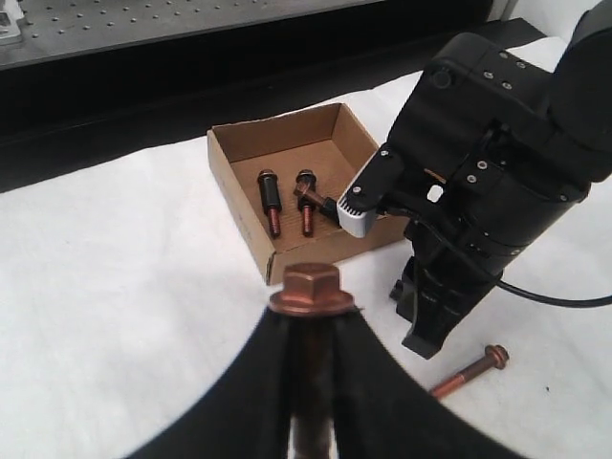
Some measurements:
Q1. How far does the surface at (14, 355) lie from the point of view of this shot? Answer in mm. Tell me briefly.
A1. The depth of the surface at (14, 355) is 334 millimetres.

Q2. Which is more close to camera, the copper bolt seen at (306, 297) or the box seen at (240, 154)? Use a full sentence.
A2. Out of the copper bolt seen at (306, 297) and the box seen at (240, 154), closest to the camera is the copper bolt.

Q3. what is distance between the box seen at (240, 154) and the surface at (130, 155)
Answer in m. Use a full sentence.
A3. The estimated distance from the surface at (130, 155) to the box seen at (240, 154) is 0.106 metres.

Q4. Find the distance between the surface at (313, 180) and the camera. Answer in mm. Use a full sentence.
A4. The estimated depth of the surface at (313, 180) from the camera is 460 millimetres.

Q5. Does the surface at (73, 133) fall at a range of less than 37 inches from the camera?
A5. Yes

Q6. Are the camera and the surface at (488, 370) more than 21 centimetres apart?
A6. Yes

